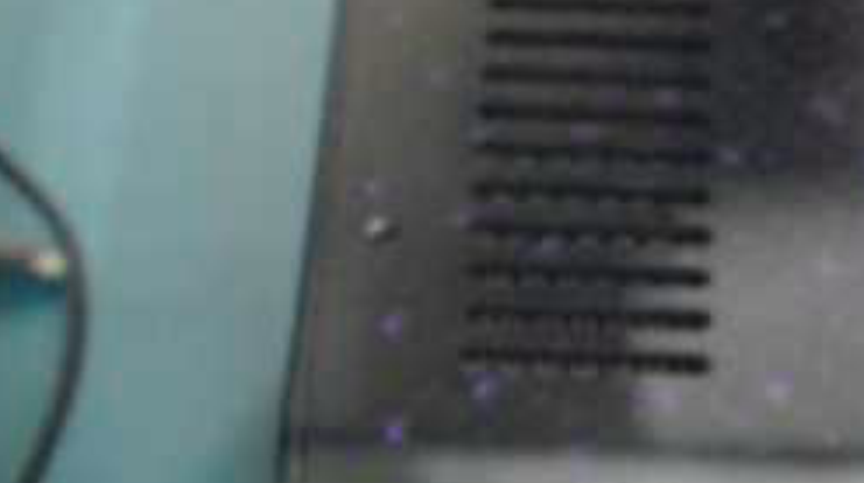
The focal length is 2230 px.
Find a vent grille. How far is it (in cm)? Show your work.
Location: (592, 124)
Edge pixels: (487, 5), (711, 10)
Span in pixels = √((711 - 487)² + (10 - 5)²) = 224 px
Actual span ≈ 3.1 cm
Depth = focal length · actual span / span in pixels = 2230 · 3.1 / 224 = 30.9 cm
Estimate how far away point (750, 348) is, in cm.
28.0
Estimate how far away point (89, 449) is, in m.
0.500
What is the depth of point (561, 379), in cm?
27.6
